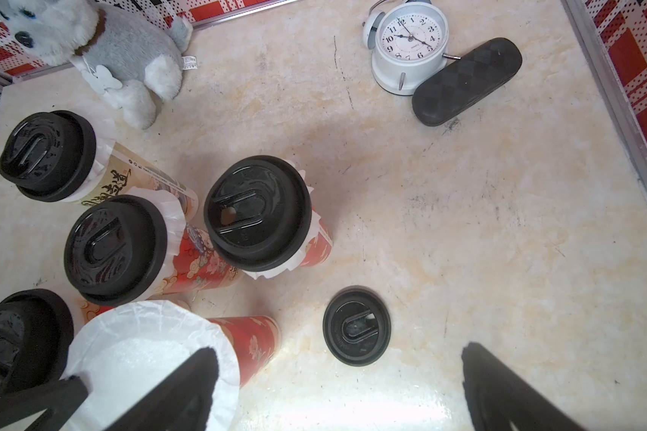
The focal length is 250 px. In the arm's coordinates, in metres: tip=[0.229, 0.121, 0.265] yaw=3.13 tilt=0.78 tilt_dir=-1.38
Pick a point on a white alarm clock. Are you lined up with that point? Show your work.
White alarm clock: pixel (406, 35)
Going straight down, the gripper lands at: (374, 325)
Offset right in the picture ≈ 0.062 m
Offset up in the picture ≈ 0.380 m
Picture right, in the arm's axes = (cos(yaw), sin(yaw)) = (cos(3.13), sin(3.13)) = (-1.000, 0.012)
Picture up, in the arm's axes = (-sin(yaw), cos(yaw)) = (-0.012, -1.000)
Move = offset right × picture right + offset up × picture up = 0.062 × (-1.000, 0.012) + 0.380 × (-0.012, -1.000) = (-0.067, -0.379) m
New position = tip + move = (0.229, 0.121) + (-0.067, -0.379) = (0.162, -0.258) m
Distance to move = √((-0.067)² + (-0.379)²) = 0.385 m
Lined up (within 0.02 m)? 0.385 ≥ 0.02, so no
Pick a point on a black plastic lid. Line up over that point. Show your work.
Black plastic lid: pixel (355, 325)
Going straight down, the gripper lands at: (374, 325)
Offset right in the picture ≈ -0.023 m
Offset up in the picture ≈ -0.001 m
Picture right, in the arm's axes = (cos(yaw), sin(yaw)) = (cos(3.13), sin(3.13)) = (-1.000, 0.012)
Picture up, in the arm's axes = (-sin(yaw), cos(yaw)) = (-0.012, -1.000)
Move = offset right × picture right + offset up × picture up = -0.023 × (-1.000, 0.012) + (-0.001) × (-0.012, -1.000) = (0.023, 0.001) m
New position = tip + move = (0.229, 0.121) + (0.023, 0.001) = (0.252, 0.122) m
Distance to move = √(0.023² + 0.001²) = 0.023 m
Lined up before the move (within 0.02 m)? 0.023 ≥ 0.02, so no
